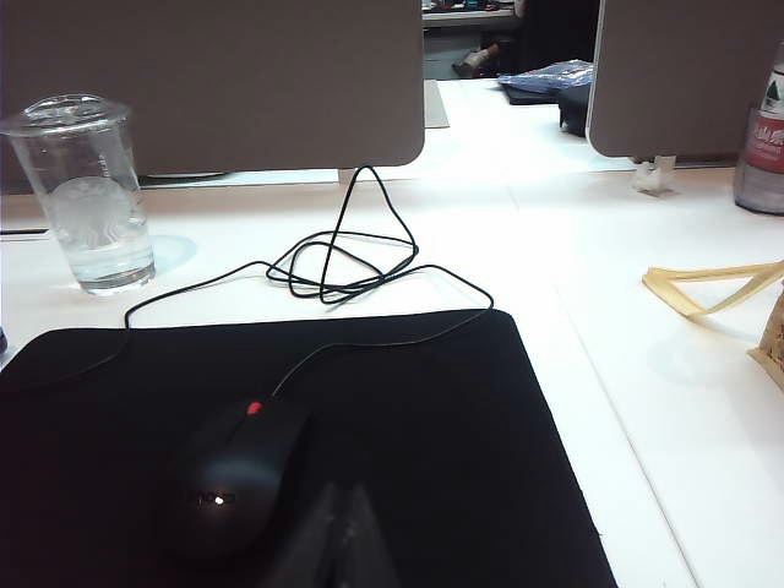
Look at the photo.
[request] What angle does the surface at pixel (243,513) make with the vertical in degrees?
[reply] 55
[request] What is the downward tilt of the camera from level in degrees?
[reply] 29
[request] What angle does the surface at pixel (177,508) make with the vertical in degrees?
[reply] 61
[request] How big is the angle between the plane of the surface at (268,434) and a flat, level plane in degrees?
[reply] 14
